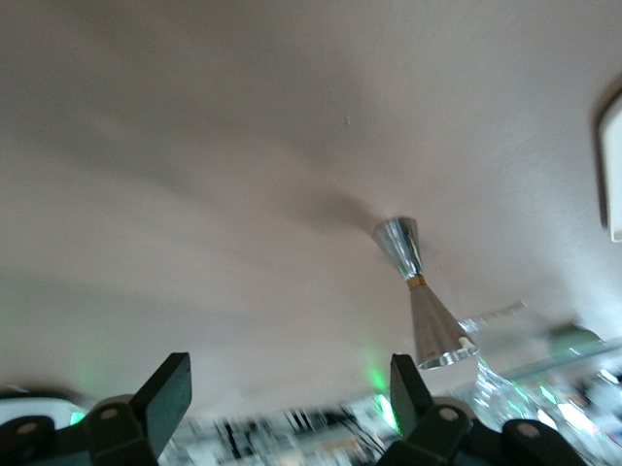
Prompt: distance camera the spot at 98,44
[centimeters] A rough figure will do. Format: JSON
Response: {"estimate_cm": 15}

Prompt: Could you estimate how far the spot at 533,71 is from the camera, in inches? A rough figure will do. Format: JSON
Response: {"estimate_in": 8}

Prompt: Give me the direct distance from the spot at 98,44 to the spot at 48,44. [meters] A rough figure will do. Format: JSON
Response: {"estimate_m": 0.02}

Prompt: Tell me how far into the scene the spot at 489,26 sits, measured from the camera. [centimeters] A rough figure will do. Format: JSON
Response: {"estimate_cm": 18}

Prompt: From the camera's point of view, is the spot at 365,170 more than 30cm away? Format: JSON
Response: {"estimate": false}

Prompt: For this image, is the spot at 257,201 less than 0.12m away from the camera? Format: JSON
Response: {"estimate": false}

